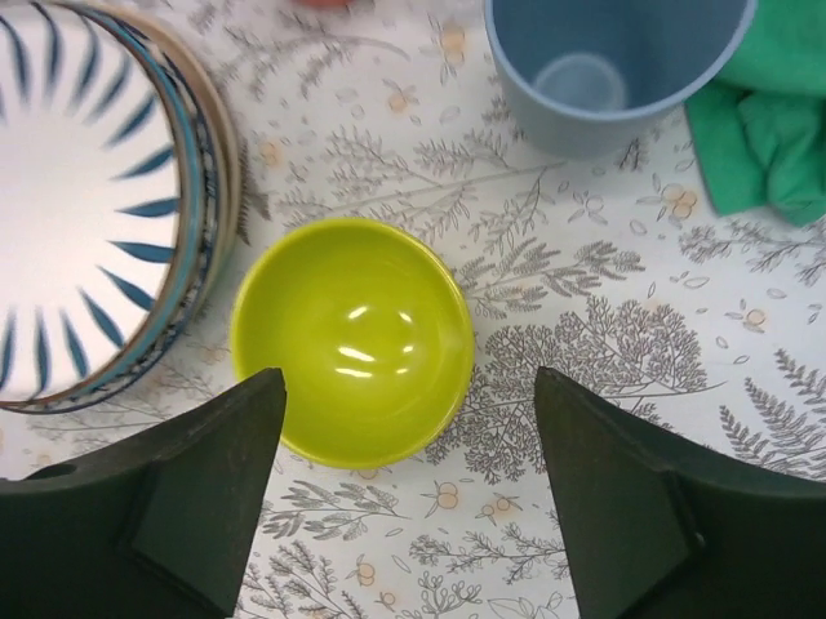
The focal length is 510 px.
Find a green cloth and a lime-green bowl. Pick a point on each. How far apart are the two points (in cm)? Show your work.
Green cloth: at (758, 119), depth: about 21.1 cm
Lime-green bowl: at (349, 306), depth: about 25.9 cm
Gap across the image: about 19.4 cm
Depth gap = 25.9 - 21.1 = 4.8 cm
Straight-line distance = sqrt(gap across the image^2 + depth gap^2) = sqrt(19.4^2 + 4.8^2) = 20.0 cm
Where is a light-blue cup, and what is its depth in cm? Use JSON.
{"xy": [591, 70], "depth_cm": 24.7}
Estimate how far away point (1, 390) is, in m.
0.258
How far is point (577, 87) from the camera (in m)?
0.249
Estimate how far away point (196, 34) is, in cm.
28.9
